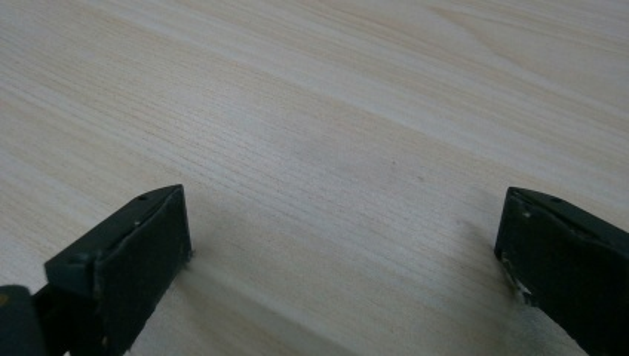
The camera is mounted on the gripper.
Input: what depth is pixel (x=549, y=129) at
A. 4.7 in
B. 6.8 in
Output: A. 4.7 in
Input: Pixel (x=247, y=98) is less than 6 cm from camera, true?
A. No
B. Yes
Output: A. No
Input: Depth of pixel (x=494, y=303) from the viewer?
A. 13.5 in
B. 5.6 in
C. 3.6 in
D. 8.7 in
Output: C. 3.6 in
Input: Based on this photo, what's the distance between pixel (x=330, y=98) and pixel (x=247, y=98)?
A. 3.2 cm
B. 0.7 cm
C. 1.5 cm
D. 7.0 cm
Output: A. 3.2 cm
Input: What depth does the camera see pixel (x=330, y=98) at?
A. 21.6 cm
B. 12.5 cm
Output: B. 12.5 cm
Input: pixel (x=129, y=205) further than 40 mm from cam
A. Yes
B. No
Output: A. Yes
